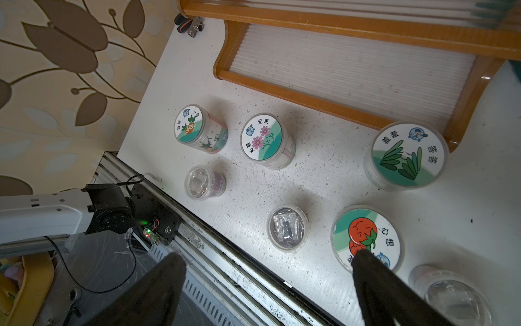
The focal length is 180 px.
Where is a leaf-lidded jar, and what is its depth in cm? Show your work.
Position in the image: (408, 152)
Opposite edges: (405, 189), (407, 121)
Apparent size = sqrt((407 - 405)^2 + (189 - 121)^2) = 68 px
True size ≈ 8.3 cm
Depth = focal length * true size / apparent size = 180 * 8.3 / 68 = 22.0 cm
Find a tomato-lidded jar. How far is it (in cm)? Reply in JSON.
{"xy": [366, 237], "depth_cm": 22.9}
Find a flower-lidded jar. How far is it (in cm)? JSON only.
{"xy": [262, 138], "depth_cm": 31.2}
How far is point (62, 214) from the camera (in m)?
0.311
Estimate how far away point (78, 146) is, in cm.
56.4
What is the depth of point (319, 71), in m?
0.390
